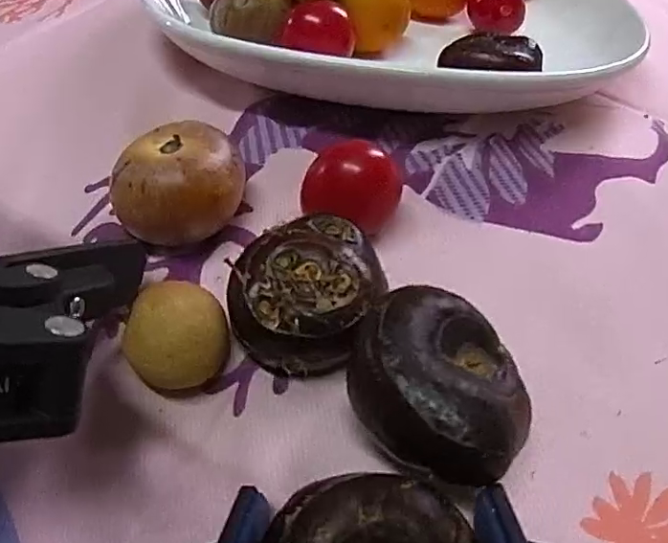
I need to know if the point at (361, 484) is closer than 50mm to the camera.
No

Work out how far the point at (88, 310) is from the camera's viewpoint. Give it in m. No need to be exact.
About 0.13m from the camera.

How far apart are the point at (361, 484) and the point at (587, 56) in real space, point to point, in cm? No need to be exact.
I'd say 25cm.

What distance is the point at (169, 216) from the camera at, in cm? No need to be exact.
Around 16cm.

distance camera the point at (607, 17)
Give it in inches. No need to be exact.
Its depth is about 11in.

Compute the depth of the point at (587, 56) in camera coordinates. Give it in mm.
The depth is 265mm.

